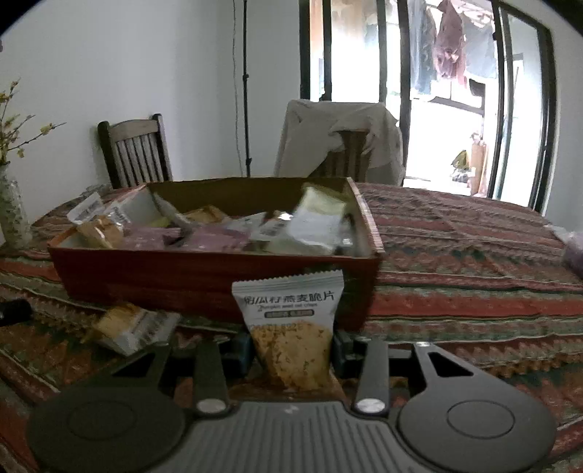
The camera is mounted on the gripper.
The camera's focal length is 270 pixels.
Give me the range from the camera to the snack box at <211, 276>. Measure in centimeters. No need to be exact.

The camera is 19 cm from the snack box at <211, 276>.

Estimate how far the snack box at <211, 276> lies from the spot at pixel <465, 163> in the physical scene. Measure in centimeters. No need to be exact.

approx 408 cm

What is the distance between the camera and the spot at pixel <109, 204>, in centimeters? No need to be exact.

It's 31 cm away.

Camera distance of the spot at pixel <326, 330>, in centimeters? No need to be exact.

It's about 12 cm away.

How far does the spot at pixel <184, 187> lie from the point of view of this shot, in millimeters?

It's about 396 mm away.

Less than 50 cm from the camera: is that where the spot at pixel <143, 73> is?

nope

